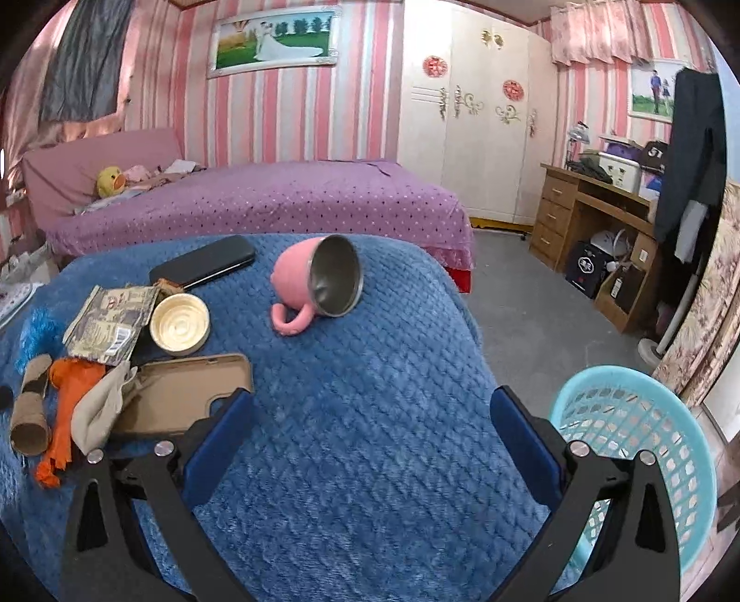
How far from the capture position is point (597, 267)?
55.24 inches

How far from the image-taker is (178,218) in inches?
33.99

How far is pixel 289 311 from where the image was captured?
0.286 metres

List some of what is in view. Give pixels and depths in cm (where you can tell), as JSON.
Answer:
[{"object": "tan phone case", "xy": [184, 395], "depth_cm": 18.0}, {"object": "wooden desk", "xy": [596, 208]}, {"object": "beige cloth", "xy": [101, 407]}, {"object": "round cream lid", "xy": [179, 324], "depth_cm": 22.8}, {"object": "pink mug", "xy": [318, 282]}, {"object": "turquoise basket", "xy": [638, 446]}]

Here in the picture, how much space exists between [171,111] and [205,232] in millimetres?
2605

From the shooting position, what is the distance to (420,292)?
0.321 meters

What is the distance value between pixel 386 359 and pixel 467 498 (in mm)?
127

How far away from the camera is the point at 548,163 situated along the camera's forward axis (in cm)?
218.4

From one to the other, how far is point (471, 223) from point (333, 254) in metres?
2.476

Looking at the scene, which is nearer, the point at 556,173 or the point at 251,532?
the point at 251,532

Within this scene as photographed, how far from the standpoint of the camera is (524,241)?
2.299m

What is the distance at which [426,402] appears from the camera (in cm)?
19.7

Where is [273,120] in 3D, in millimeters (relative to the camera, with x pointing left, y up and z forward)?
(961, 1796, 2325)

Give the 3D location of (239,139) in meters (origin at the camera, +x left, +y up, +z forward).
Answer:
(1.337, 1.651, 2.369)

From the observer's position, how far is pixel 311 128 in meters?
2.425

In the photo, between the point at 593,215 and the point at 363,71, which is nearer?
the point at 593,215

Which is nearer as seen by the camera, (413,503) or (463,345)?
(413,503)

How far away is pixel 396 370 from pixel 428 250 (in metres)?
0.878
